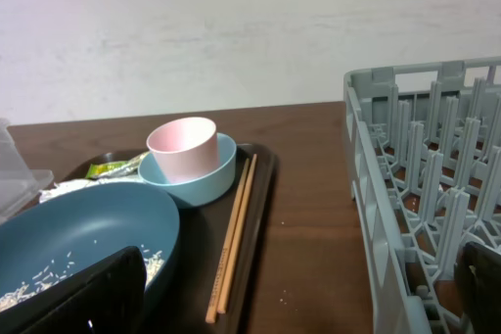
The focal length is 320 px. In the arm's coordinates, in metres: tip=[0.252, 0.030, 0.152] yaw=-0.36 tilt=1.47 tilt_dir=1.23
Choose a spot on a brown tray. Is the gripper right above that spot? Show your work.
Brown tray: at (177, 314)
Where the gripper would land: below the image
Error right in the image ~ -0.121 m
Error up in the image ~ 0.095 m
Image right, in the arm's axes = (cos(yaw), sin(yaw)) = (cos(-0.36), sin(-0.36)) = (0.936, -0.352)
Image up, in the arm's axes = (-sin(yaw), cos(yaw)) = (0.352, 0.936)
Move = error right * image right + error up * image up = -0.121 * (0.936, -0.352) + 0.095 * (0.352, 0.936) = (-0.080, 0.132) m
Target = tip + move = (0.252, 0.030) + (-0.080, 0.132) = (0.172, 0.162) m
Distance to move = sqrt((-0.080)**2 + 0.132**2) = 0.154 m
Lined up (within 0.02 m)? 0.154 >= 0.02, so no
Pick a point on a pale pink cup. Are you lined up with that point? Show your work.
Pale pink cup: at (195, 152)
Where the gripper would land: below the image
Error right in the image ~ -0.119 m
Error up in the image ~ 0.226 m
Image right, in the arm's axes = (cos(yaw), sin(yaw)) = (cos(-0.36), sin(-0.36)) = (0.936, -0.352)
Image up, in the arm's axes = (-sin(yaw), cos(yaw)) = (0.352, 0.936)
Move = error right * image right + error up * image up = -0.119 * (0.936, -0.352) + 0.226 * (0.352, 0.936) = (-0.032, 0.253) m
Target = tip + move = (0.252, 0.030) + (-0.032, 0.253) = (0.220, 0.283) m
Distance to move = sqrt((-0.032)**2 + 0.253**2) = 0.255 m
Lined up (within 0.02 m)? 0.255 >= 0.02, so no
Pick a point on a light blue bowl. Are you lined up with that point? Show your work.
Light blue bowl: at (193, 193)
Where the gripper would land: below the image
Error right in the image ~ -0.137 m
Error up in the image ~ 0.224 m
Image right, in the arm's axes = (cos(yaw), sin(yaw)) = (cos(-0.36), sin(-0.36)) = (0.936, -0.352)
Image up, in the arm's axes = (-sin(yaw), cos(yaw)) = (0.352, 0.936)
Move = error right * image right + error up * image up = -0.137 * (0.936, -0.352) + 0.224 * (0.352, 0.936) = (-0.049, 0.258) m
Target = tip + move = (0.252, 0.030) + (-0.049, 0.258) = (0.203, 0.288) m
Distance to move = sqrt((-0.049)**2 + 0.258**2) = 0.263 m
Lined up (within 0.02 m)? 0.263 >= 0.02, so no
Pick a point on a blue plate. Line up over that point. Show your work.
Blue plate: at (120, 214)
Where the gripper would land: below the image
Error right in the image ~ -0.215 m
Error up in the image ~ 0.203 m
Image right, in the arm's axes = (cos(yaw), sin(yaw)) = (cos(-0.36), sin(-0.36)) = (0.936, -0.352)
Image up, in the arm's axes = (-sin(yaw), cos(yaw)) = (0.352, 0.936)
Move = error right * image right + error up * image up = -0.215 * (0.936, -0.352) + 0.203 * (0.352, 0.936) = (-0.130, 0.266) m
Target = tip + move = (0.252, 0.030) + (-0.130, 0.266) = (0.122, 0.296) m
Distance to move = sqrt((-0.130)**2 + 0.266**2) = 0.296 m
Lined up already (within 0.02 m)? 0.296 >= 0.02, so no
